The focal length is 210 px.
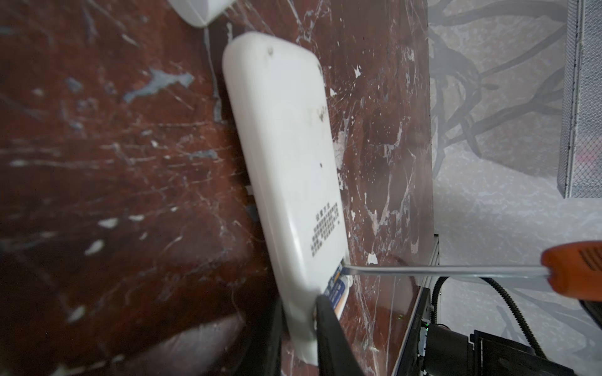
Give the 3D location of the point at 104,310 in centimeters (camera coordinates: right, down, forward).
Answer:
(-5.1, 3.0, 5.5)

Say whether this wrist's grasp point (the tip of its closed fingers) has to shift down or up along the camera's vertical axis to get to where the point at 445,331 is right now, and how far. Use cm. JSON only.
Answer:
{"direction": "down", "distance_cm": 14.8}

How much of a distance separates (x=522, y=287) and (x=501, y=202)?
0.632 ft

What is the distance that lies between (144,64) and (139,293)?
62 mm

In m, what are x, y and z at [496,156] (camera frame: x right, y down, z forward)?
(0.442, -0.064, 0.472)

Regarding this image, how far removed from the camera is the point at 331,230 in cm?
10.6

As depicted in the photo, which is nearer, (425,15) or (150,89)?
(150,89)

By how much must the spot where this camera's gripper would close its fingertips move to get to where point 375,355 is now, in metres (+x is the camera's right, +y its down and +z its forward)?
(0.076, 0.104, 0.114)

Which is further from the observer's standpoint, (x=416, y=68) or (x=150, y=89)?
(x=416, y=68)

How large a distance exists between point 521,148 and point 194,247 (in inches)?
25.11

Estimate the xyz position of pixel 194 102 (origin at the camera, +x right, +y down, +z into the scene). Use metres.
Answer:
(-0.036, -0.027, 0.073)

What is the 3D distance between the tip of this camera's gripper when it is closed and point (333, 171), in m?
0.063

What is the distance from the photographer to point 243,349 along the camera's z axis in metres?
0.088

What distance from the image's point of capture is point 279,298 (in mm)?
88

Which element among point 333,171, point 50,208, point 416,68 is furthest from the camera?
point 416,68

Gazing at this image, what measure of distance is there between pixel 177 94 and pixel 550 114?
644 mm

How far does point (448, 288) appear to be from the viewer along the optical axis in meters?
0.581

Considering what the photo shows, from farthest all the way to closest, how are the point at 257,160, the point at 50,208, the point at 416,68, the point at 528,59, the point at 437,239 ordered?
the point at 437,239, the point at 528,59, the point at 416,68, the point at 257,160, the point at 50,208

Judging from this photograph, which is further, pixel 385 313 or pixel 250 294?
pixel 385 313

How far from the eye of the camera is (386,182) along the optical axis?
0.236 m

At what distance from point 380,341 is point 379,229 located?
11.0 cm

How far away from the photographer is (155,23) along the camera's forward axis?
6.4cm

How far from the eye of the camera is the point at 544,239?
452 mm

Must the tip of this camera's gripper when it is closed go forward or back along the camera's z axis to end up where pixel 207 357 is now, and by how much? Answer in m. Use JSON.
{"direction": "back", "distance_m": 0.018}

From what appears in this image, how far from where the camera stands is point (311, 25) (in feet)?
0.413

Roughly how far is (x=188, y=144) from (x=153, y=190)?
0.017 meters

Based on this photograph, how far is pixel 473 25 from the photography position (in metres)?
0.456
